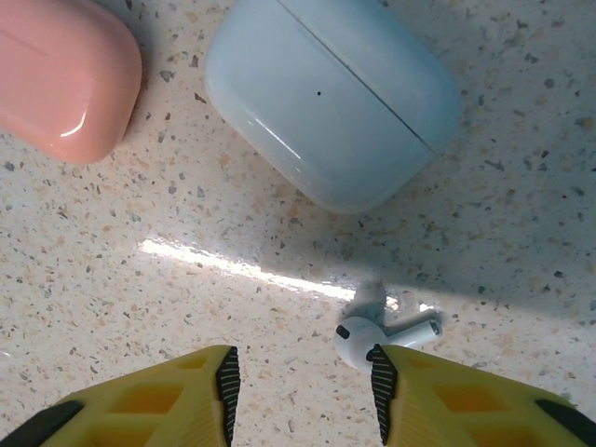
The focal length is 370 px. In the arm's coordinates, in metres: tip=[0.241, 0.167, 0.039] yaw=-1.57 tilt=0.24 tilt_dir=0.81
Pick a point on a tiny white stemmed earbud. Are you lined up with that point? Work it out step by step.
Tiny white stemmed earbud: at (377, 332)
Going straight down, the gripper lands at: (320, 305)
Error right in the image ≈ 0.019 m
Error up in the image ≈ -0.006 m
Image right, in the arm's axes = (cos(yaw), sin(yaw)) = (cos(-1.57), sin(-1.57)) = (0.001, -1.000)
Image up, in the arm's axes = (-sin(yaw), cos(yaw)) = (1.000, 0.001)
Move = error right × image right + error up × image up = 0.019 × (0.001, -1.000) + (-0.006) × (1.000, 0.001) = (-0.006, -0.019) m
Target = tip + move = (0.241, 0.167) + (-0.006, -0.019) = (0.235, 0.148) m
Length of the move = √((-0.006)² + (-0.019)²) = 0.01992 m
Lined up (within 0.02 m)? 0.01992 < 0.02, so yes
